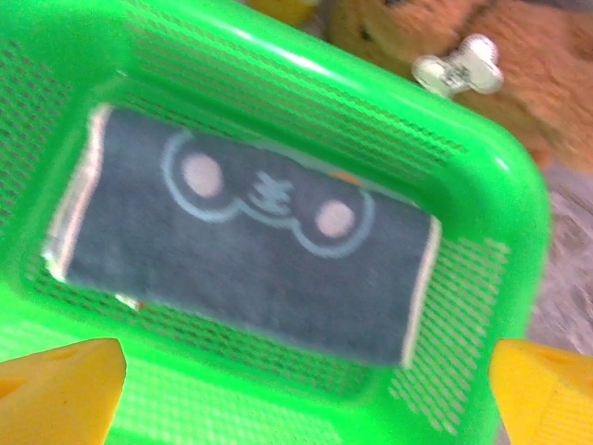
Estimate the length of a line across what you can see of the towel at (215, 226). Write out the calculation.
Real size ≈ 26.1 cm
Edge pixels: (67, 187), (425, 283)
Size in pixels = √((425 - 67)² + (283 - 187)²) = 371 px
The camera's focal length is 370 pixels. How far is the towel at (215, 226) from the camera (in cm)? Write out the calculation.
Distance = focal length × real size / size in pixels = 370 × 26.1 / 371 = 26.0 cm
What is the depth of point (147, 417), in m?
0.21
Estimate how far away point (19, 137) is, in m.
0.24
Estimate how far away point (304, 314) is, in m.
0.27
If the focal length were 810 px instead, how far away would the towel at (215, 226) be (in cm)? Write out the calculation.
Distance = focal length × real size / size in pixels = 810 × 26.1 / 371 = 57.0 cm
